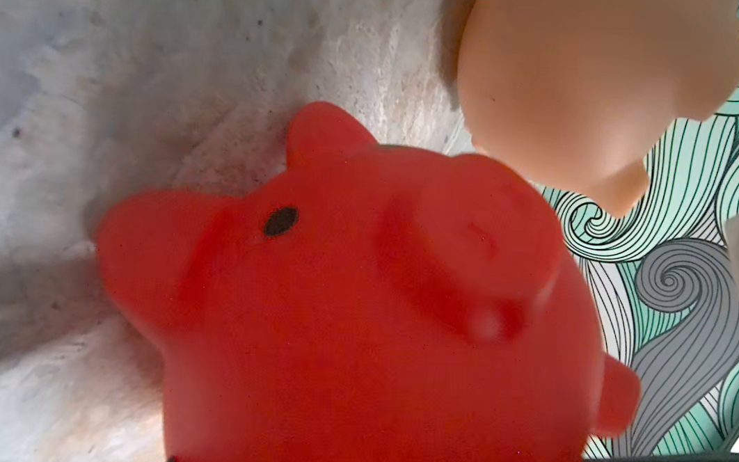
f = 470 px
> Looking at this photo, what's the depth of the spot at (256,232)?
About 9.1 centimeters.
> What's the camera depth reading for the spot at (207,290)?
About 9.0 centimeters.
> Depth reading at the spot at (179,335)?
About 9.1 centimeters.
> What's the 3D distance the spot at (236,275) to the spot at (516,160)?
About 16.2 centimeters.
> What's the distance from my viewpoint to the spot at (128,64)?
About 8.9 centimeters.
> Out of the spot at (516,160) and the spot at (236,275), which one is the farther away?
The spot at (516,160).
